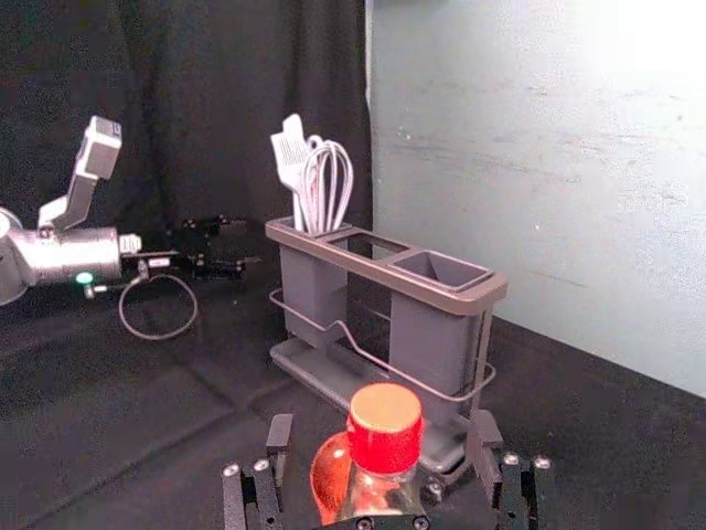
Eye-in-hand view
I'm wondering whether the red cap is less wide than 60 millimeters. Yes.
